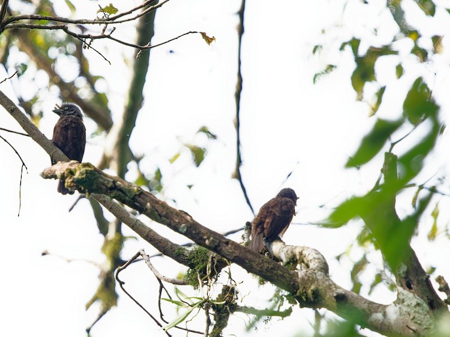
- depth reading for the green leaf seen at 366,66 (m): 1.48
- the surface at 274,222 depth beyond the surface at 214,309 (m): 0.37
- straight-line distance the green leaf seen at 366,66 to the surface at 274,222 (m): 0.35
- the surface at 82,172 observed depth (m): 1.16
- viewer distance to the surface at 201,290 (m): 1.32
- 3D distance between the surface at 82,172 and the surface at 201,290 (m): 0.28
